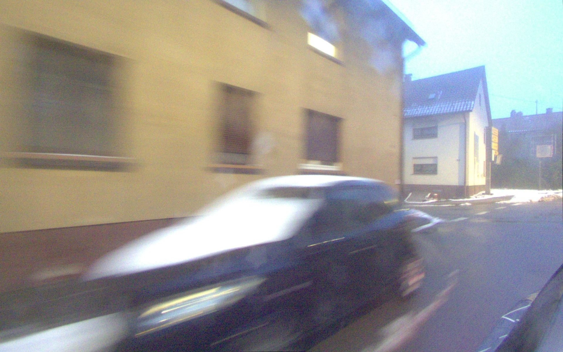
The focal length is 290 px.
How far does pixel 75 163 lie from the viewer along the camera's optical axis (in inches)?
152

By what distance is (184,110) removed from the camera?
194 inches

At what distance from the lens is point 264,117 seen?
6.18 meters

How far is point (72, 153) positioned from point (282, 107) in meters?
4.09

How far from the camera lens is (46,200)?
3660 mm

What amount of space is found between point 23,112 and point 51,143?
1.48 ft

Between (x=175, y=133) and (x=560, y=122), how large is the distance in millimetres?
38611

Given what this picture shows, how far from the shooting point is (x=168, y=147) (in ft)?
15.5

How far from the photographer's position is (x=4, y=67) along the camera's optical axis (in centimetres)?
338

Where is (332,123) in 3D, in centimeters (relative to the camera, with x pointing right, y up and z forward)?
(153, 133, 810)

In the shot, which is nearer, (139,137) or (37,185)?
(37,185)

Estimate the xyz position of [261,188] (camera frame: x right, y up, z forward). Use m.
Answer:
(-0.18, -0.17, 3.32)

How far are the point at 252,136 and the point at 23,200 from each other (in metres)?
3.78

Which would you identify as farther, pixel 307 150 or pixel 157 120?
pixel 307 150

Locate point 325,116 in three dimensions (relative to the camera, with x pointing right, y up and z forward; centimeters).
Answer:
(129, 147, 786)

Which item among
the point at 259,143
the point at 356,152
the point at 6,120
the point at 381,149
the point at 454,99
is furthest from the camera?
the point at 454,99

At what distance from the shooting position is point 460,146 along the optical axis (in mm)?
21112

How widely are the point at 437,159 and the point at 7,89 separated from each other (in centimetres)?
2431

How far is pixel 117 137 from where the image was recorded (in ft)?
14.4

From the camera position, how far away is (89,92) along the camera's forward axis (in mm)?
4166

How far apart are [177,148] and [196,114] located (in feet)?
2.25

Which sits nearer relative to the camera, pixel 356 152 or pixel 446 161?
pixel 356 152

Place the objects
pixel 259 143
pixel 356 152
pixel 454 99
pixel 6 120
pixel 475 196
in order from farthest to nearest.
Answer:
pixel 454 99 > pixel 475 196 > pixel 356 152 > pixel 259 143 > pixel 6 120
